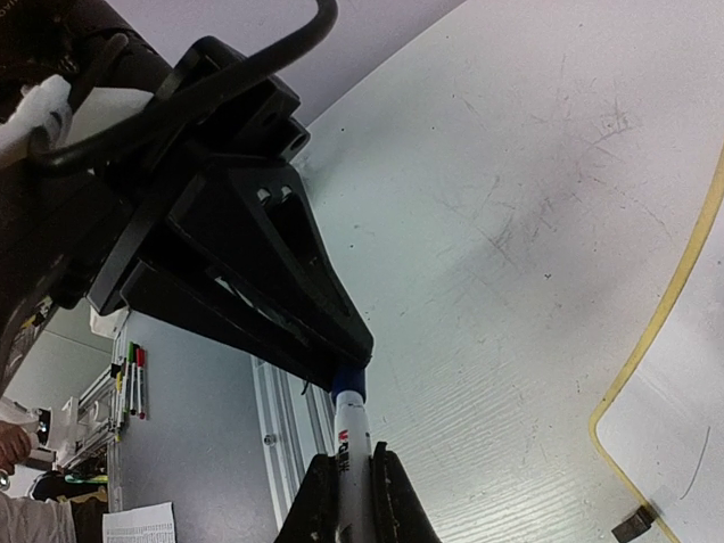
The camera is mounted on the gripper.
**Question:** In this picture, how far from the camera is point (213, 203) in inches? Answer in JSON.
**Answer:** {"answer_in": 3.9}

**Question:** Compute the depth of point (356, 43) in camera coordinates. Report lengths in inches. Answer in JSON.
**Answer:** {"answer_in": 20.3}

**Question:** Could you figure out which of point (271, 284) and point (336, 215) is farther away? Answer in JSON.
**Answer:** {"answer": "point (336, 215)"}

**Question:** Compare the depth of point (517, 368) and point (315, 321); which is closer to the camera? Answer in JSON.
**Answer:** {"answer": "point (315, 321)"}

